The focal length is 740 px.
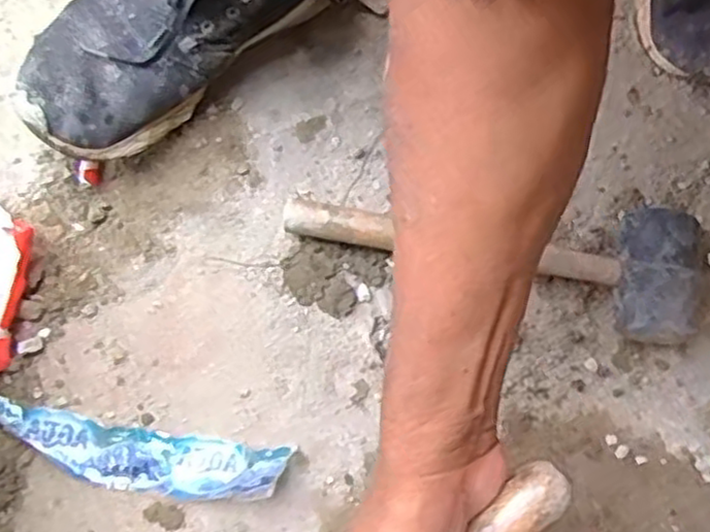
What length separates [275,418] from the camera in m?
0.52

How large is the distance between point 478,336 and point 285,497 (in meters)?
0.22

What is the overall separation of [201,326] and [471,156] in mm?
279

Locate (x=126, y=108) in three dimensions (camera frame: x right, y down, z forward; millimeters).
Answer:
(-155, -107, 512)

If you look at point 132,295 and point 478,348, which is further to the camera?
point 132,295

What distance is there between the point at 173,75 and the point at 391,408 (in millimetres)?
287

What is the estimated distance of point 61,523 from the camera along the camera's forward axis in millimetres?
500

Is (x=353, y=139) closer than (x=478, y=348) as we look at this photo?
No

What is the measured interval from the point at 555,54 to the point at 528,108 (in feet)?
0.09

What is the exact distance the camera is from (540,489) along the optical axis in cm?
38.2

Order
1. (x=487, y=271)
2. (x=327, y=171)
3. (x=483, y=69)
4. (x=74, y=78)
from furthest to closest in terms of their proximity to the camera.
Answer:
(x=327, y=171), (x=74, y=78), (x=487, y=271), (x=483, y=69)

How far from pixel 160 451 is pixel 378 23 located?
1.199ft

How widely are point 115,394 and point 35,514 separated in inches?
3.53

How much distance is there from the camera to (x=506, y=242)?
13.64 inches

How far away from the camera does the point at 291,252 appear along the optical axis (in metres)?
0.55

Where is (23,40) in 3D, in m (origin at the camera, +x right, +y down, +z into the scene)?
(-0.259, -0.177, 0.590)

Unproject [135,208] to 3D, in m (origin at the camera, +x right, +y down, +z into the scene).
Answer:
(-0.160, -0.042, 0.551)

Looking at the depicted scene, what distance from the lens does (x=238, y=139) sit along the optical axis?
22.34 inches

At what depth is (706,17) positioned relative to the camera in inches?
22.74

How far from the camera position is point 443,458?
36.9 cm

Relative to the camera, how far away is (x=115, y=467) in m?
0.51

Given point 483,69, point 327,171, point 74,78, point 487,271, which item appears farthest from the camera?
point 327,171

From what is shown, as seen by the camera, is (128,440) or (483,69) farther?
(128,440)
